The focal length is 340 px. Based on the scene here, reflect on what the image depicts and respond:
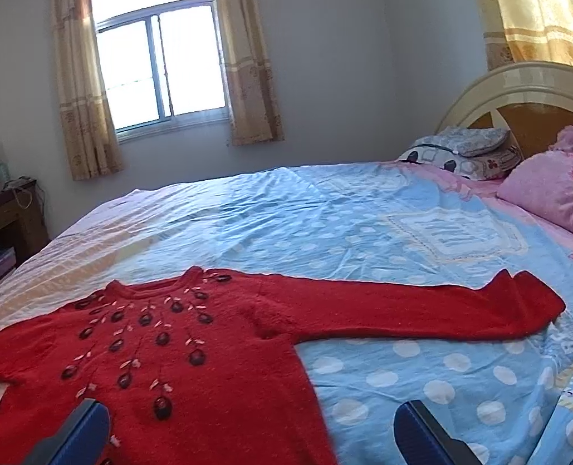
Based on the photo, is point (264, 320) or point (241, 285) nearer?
point (264, 320)

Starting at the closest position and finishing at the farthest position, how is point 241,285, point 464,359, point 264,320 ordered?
point 464,359 → point 264,320 → point 241,285

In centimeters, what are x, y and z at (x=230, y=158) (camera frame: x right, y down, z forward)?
(-37.8, -52.7, 235.2)

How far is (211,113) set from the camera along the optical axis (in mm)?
2278

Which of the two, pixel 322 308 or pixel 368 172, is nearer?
pixel 322 308

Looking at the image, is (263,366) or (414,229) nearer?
(263,366)

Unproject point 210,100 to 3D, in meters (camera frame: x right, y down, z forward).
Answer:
(-0.516, -0.967, 2.294)

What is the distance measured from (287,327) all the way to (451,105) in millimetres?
1842

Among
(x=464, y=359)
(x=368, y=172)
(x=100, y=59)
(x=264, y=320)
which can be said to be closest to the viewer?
(x=464, y=359)

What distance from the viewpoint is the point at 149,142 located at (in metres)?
2.228

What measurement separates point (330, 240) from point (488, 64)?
1.437 metres

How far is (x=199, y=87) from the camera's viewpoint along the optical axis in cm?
225.6

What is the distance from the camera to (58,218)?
2.221 m

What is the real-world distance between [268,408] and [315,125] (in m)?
2.261

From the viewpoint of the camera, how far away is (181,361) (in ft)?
1.141

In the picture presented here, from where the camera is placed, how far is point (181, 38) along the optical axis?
2.128m

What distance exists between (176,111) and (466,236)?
2190 millimetres

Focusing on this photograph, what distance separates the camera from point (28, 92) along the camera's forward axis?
1.895 m

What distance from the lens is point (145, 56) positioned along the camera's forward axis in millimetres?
2108

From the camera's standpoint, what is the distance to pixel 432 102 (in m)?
1.929

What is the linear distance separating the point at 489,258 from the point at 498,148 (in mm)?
1020

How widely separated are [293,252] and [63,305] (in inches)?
16.86

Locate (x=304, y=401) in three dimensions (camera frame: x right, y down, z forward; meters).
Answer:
(0.019, 0.153, 0.285)
